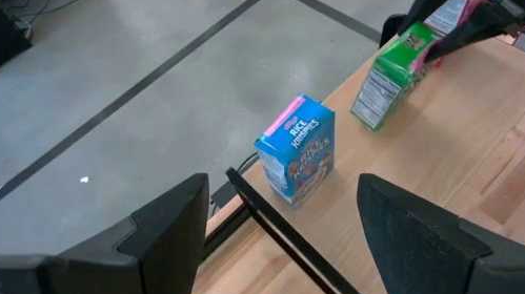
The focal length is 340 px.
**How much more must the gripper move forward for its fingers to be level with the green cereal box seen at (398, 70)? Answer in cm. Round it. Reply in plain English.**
Ignoring sideways offset, the green cereal box seen at (398, 70) is ahead of the fingertips along the gripper's pointing direction by 23 centimetres.

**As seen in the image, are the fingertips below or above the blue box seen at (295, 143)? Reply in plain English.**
In the image, the fingertips are below the blue box seen at (295, 143).

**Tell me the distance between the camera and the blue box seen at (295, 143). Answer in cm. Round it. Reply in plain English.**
Looking through the camera, the blue box seen at (295, 143) is about 31 centimetres away.

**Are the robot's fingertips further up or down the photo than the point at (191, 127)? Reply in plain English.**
The robot's fingertips are further down in the photo.

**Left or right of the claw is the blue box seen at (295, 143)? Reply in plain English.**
The blue box seen at (295, 143) is positioned to the gripper's right.

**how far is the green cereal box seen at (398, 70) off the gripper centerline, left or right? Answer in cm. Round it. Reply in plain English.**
Lining my fingers up with the green cereal box seen at (398, 70) takes a sideways move of 13 centimetres right.

